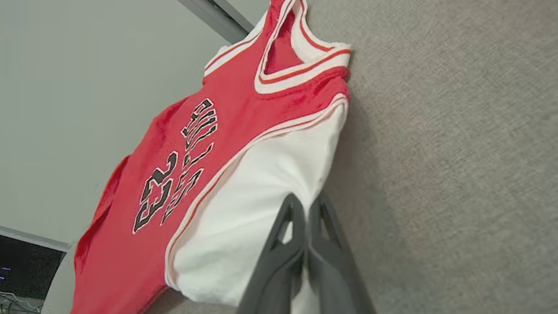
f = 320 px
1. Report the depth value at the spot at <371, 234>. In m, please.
0.164 m
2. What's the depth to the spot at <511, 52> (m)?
0.159 m
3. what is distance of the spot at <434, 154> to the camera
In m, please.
0.162 m
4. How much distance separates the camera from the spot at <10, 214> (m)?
1.010 m
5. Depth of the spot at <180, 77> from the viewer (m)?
0.771 m
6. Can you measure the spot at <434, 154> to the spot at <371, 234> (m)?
0.053 m
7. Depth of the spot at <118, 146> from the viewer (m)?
0.888 m
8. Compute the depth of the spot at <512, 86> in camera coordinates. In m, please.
0.150 m
